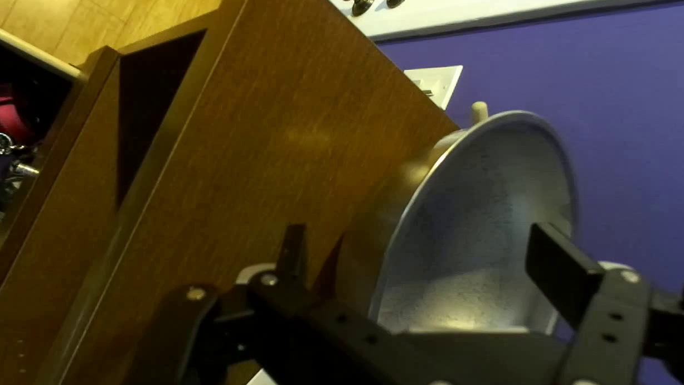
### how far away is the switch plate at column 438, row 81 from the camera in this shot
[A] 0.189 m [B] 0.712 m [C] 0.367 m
[B] 0.712 m

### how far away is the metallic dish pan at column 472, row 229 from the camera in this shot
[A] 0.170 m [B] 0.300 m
[B] 0.300 m

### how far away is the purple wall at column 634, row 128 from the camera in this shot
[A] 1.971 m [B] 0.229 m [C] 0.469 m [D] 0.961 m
[C] 0.469 m

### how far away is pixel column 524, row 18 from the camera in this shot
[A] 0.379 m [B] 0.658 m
[B] 0.658 m

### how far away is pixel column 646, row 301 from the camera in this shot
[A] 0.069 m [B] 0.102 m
[B] 0.102 m

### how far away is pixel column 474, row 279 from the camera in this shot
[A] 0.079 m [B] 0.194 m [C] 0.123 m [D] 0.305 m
[D] 0.305 m

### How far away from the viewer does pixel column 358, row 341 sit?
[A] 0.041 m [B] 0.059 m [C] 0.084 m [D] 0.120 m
[C] 0.084 m

